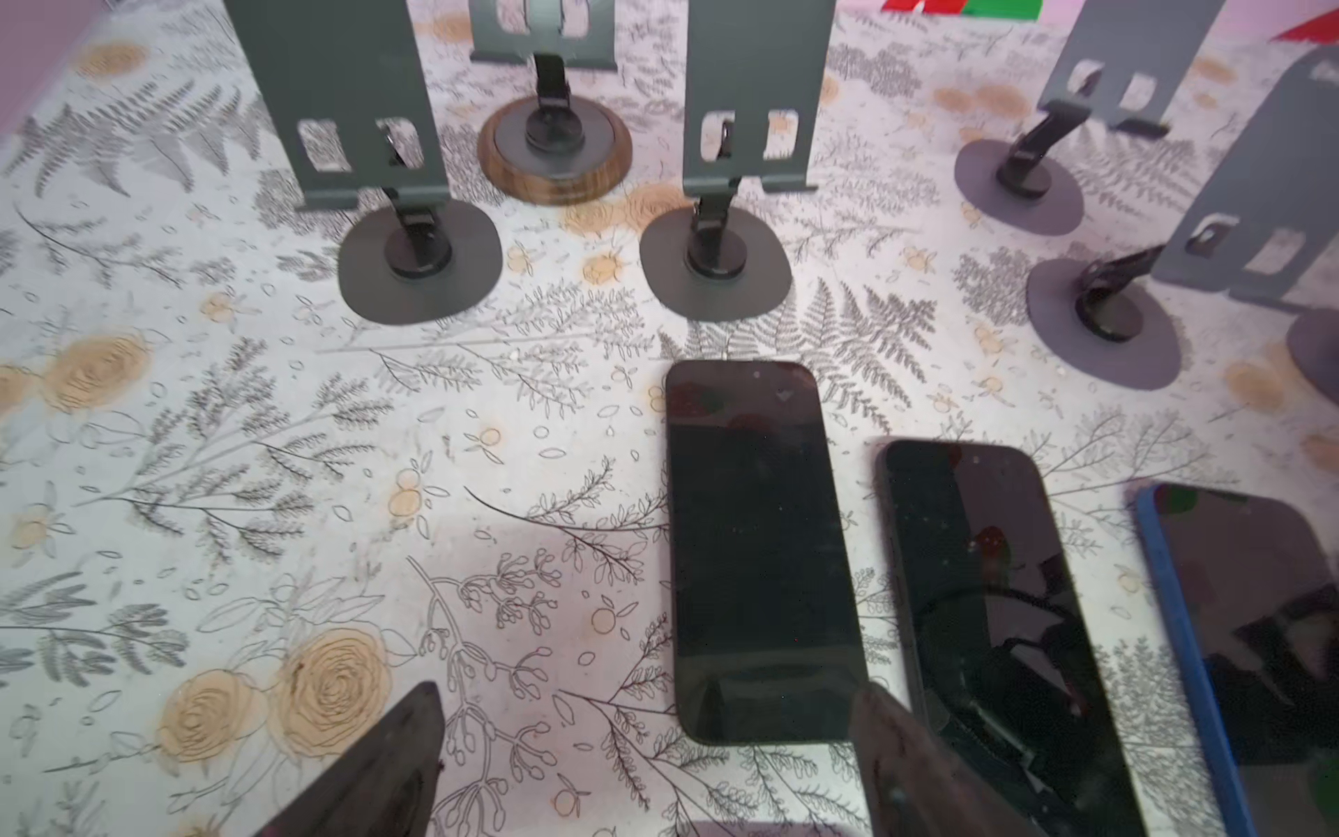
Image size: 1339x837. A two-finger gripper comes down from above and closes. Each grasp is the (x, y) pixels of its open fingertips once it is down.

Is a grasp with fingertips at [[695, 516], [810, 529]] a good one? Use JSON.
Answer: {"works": false, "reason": "too_narrow"}

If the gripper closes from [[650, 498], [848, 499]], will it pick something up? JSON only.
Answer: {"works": true}

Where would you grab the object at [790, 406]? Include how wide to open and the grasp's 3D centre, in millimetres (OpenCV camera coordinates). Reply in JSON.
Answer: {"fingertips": [[647, 525], [856, 528]], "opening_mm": 90, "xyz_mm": [43, 36, 199]}

